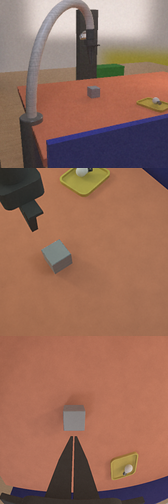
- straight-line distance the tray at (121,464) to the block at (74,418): 29.6 cm
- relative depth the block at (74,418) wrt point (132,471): -18.9 cm
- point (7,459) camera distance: 36.3 cm
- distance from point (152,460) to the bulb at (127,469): 15.5 cm
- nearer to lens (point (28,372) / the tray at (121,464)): point (28,372)
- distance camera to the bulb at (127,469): 39.9 cm
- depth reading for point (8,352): 22.2 cm
